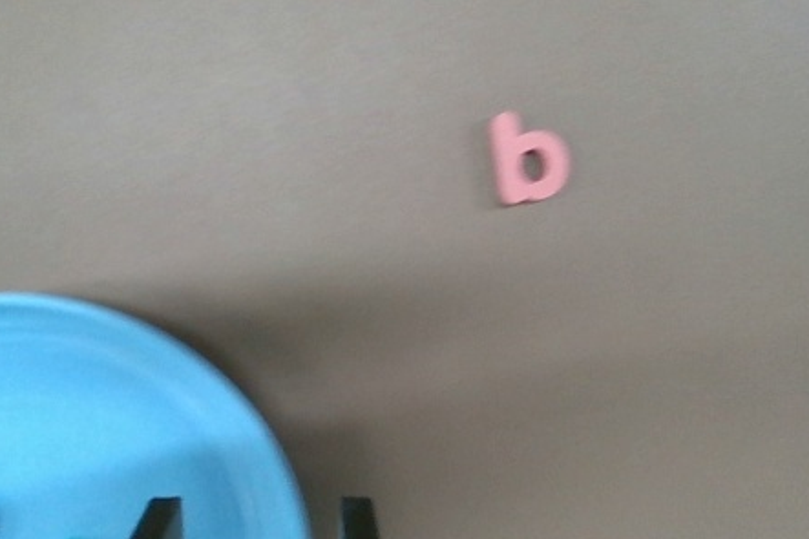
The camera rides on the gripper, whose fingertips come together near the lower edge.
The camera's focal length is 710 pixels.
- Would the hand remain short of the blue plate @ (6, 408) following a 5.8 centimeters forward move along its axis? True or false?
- True.
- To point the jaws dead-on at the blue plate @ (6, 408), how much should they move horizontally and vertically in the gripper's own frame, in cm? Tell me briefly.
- You'd go 9.5 centimeters to the left and 0.6 centimeters up.
